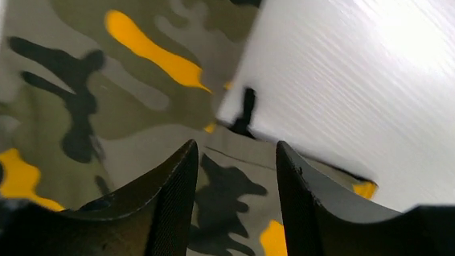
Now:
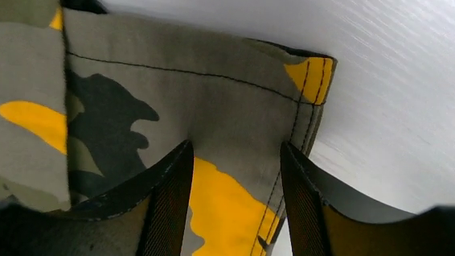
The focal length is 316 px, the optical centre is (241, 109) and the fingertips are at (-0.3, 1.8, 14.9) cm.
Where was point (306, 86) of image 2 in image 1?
[360, 193]
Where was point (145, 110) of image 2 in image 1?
[258, 189]
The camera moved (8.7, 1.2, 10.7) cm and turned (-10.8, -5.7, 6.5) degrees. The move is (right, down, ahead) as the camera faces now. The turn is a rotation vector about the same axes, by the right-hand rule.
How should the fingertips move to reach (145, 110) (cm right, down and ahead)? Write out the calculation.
Same point in image 1: (258, 189)
Lens distortion: small
Corrected for the turn = (258, 189) rotated by (10.8, 5.7, -6.5) degrees = (294, 124)
Disparity in x = 294 - 145 = 149 px
Pixels from centre = 294 - 241 = 53 px
Depth = (focal length * move right - pixels from centre * move ahead) / disparity = (316 * 8.7 - 53 * 10.7) / 149 = (2749.2 - 567.1) / 149 = 2182.1 / 149 = 14.6 cm
Right of the camera = (x - centre x) * depth / focal length = (145 - 241) * 14.6 / 316 = -4.4 cm
Down from the camera = (y - centre y) * depth / focal length = (110 - 109) * 14.6 / 316 = 0.0 cm
From the fingertips = (right, down, depth) - fingertips = (-4.4, 0.0, 14.6) - (-0.3, 1.8, 14.9) = (-4.1, -1.8, -0.3) cm
If I closed now, would that point be between the fingertips? maybe
